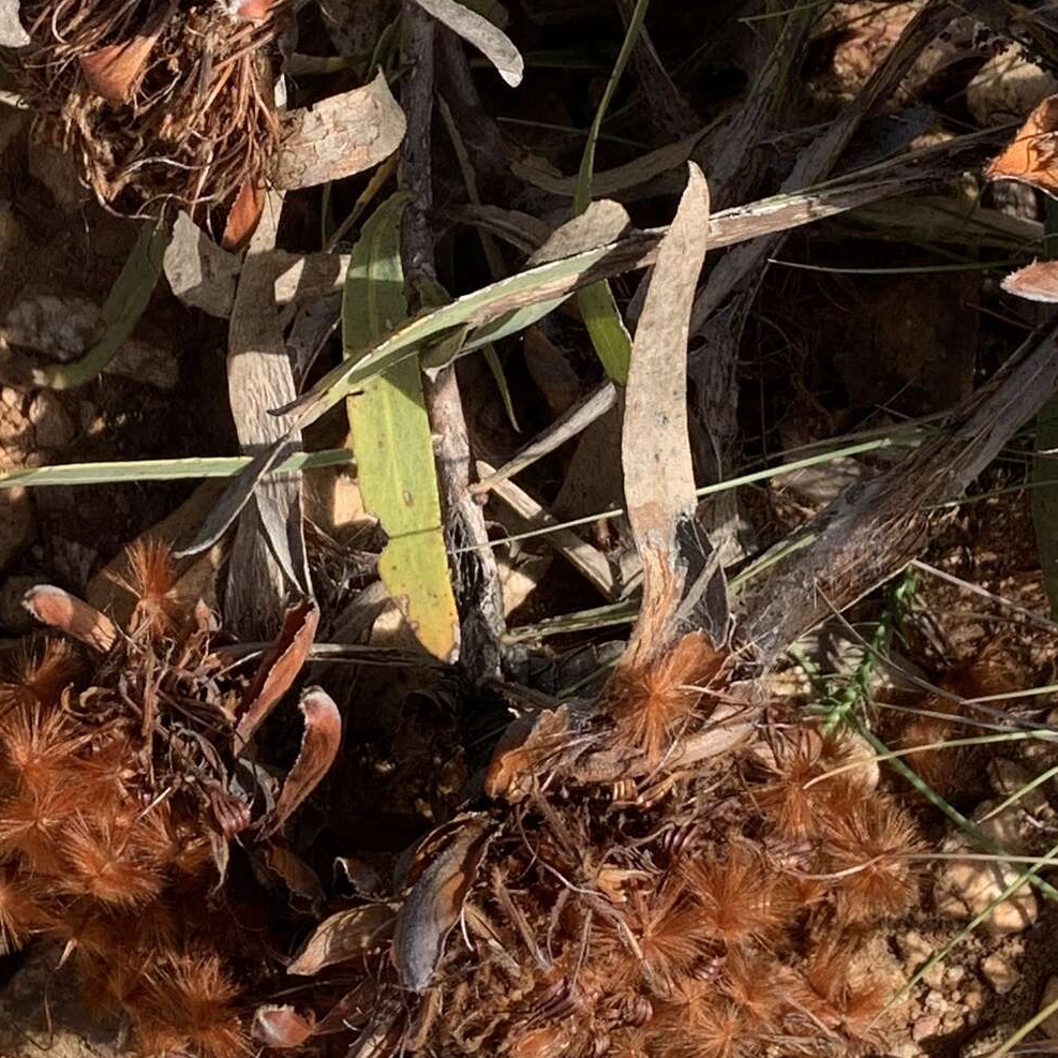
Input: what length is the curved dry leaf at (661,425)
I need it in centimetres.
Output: 6.8
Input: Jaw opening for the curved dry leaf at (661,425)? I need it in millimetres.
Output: 9
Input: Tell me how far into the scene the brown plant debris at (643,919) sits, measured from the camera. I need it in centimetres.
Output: 35.3
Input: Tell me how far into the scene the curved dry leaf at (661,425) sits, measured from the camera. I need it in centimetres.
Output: 36.9
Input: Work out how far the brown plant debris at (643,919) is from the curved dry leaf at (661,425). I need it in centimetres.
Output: 6.7
